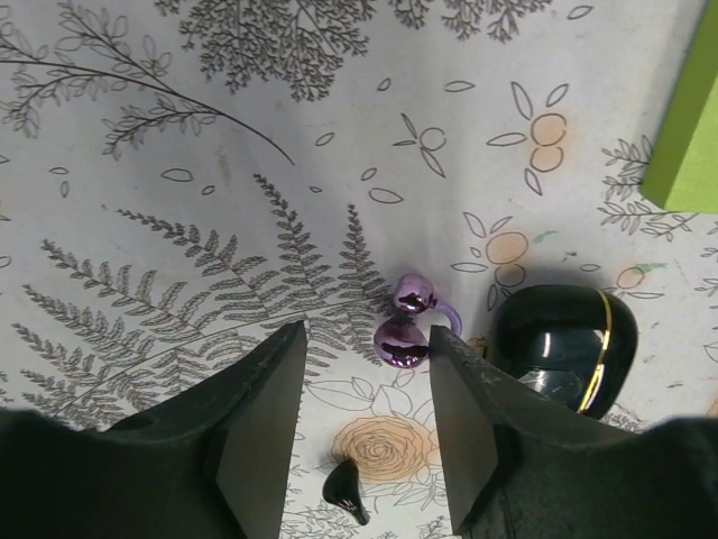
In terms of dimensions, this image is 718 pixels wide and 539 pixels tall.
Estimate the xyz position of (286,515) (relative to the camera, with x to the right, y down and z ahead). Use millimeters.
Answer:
(-32, 111, 215)

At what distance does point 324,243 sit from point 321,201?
1.3cm

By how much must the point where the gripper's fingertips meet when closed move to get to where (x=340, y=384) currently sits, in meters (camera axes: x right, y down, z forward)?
(-0.009, 0.022, 0.027)

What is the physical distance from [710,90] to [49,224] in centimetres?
18.3

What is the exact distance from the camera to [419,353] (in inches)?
5.89

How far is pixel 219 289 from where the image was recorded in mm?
157

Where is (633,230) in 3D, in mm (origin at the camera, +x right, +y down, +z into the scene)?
(83, -12, 144)

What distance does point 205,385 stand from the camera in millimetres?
95

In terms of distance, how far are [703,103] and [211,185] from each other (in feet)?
0.426

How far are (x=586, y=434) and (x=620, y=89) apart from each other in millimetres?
98

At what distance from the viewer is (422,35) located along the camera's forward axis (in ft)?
0.392

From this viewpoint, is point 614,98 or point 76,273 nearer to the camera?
point 614,98

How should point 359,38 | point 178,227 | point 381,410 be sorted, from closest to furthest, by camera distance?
point 359,38
point 178,227
point 381,410

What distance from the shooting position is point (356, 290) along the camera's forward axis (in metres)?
0.156

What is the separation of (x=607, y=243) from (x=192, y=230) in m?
0.127

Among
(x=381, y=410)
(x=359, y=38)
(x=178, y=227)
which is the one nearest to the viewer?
(x=359, y=38)

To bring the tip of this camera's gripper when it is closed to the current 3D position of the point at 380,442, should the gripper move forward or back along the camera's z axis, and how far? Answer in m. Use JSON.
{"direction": "forward", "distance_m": 0.042}

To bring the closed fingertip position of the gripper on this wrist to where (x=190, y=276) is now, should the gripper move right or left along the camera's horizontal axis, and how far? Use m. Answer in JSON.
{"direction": "left", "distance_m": 0.056}

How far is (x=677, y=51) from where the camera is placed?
0.119m

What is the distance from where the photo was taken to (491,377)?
0.326 ft

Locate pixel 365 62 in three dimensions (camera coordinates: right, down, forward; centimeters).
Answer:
(0.2, -5.3, 12.3)

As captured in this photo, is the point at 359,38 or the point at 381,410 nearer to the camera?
the point at 359,38

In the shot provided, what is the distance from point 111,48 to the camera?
0.403ft

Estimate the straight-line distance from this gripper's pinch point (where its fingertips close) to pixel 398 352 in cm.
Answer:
1.2

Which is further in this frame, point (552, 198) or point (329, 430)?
point (329, 430)

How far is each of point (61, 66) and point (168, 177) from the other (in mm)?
37

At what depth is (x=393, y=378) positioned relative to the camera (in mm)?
174
